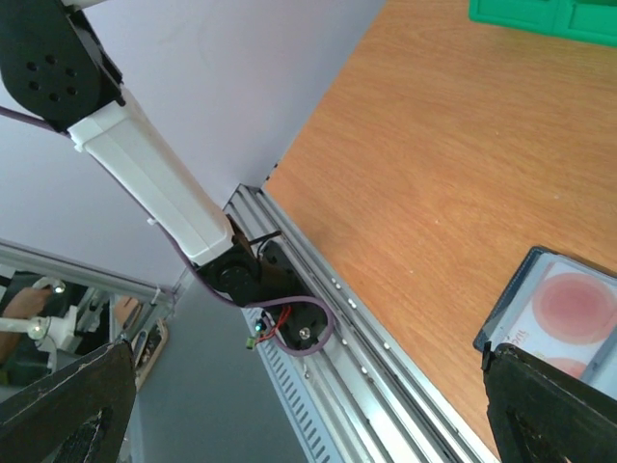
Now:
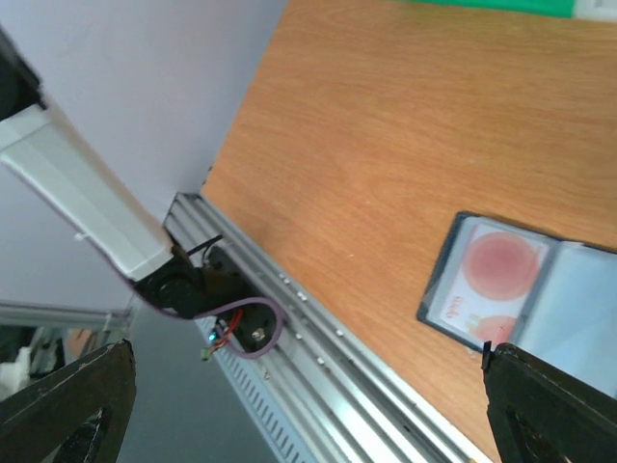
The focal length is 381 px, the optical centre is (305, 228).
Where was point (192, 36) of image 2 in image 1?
[280, 37]
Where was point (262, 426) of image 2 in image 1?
[295, 423]
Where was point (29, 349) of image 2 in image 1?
[77, 308]
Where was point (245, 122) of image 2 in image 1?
[317, 126]
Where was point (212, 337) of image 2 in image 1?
[258, 327]
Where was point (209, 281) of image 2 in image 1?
[265, 273]
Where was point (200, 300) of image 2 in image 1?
[254, 290]
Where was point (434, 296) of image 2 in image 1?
[496, 326]
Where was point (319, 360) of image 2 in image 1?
[363, 369]
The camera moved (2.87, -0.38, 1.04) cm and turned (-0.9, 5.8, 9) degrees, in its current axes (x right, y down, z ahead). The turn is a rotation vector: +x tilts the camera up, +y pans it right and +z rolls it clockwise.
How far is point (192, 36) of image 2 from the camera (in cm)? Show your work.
Match in image 1: (280, 37)
Lens distortion: small
Corrected for the turn = (280, 37) rotated by (0.9, -5.8, -9) degrees = (210, 36)
Shift in x = 210 − 192 = 18 px
Pixels from centre = 210 − 305 = -95 px
Depth = (focal length × move right − pixels from centre × move ahead) ÷ shift = (381 × 2.87 − (-95) × 1.04) ÷ 18 = (1093.47 − (-98.8)) ÷ 18 = 1192.27 ÷ 18 = 66.2 cm
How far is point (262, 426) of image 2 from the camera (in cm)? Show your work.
Match in image 1: (295, 423)
Lens distortion: small
Corrected for the turn = (295, 423) rotated by (0.9, -5.8, -9) degrees = (287, 418)
Shift in x = 287 − 262 = 25 px
Pixels from centre = 287 − 305 = -18 px
Depth = (focal length × move right − pixels from centre × move ahead) ÷ shift = (381 × 2.87 − (-18) × 1.04) ÷ 25 = (1093.47 − (-18.72)) ÷ 25 = 1112.19 ÷ 25 = 44.5 cm
